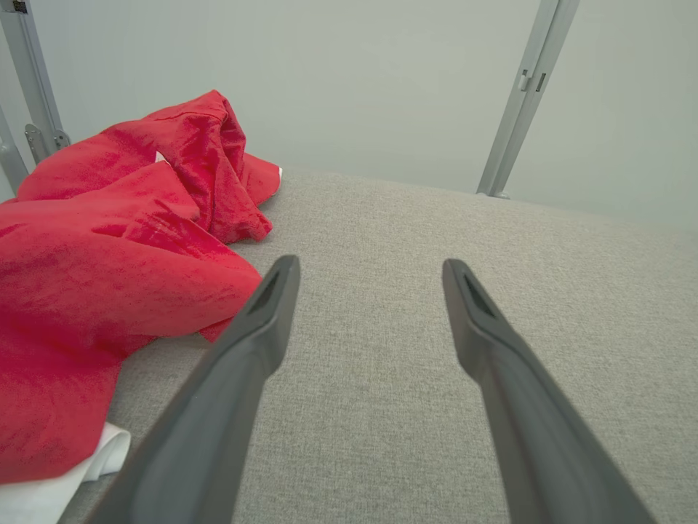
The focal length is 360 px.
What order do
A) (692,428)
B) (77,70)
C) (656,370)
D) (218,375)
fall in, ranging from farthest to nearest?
(77,70)
(656,370)
(692,428)
(218,375)

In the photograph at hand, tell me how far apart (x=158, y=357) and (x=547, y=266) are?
33.3 centimetres

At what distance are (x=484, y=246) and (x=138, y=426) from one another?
1.022ft

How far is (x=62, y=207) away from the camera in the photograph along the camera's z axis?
0.638 ft

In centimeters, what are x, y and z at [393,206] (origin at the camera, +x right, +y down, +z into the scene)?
(5.1, -6.3, 39.7)

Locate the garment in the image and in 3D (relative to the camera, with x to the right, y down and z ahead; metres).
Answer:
(51, 306), at (-0.125, 0.019, 0.148)

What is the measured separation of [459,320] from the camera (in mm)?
86

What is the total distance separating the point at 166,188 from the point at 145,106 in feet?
1.962

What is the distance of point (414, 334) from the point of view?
0.251m

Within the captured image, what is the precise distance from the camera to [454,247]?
0.340 m

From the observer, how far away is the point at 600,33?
58.3 cm

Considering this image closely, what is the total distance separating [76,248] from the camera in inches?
5.76

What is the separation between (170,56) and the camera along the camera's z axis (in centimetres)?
64.9

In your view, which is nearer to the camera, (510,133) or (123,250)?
(123,250)

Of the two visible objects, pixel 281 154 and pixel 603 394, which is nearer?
pixel 603 394

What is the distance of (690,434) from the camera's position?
0.215 meters

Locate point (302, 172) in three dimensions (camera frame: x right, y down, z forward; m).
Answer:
(-0.060, -0.117, 0.459)

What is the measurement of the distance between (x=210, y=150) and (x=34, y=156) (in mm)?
741
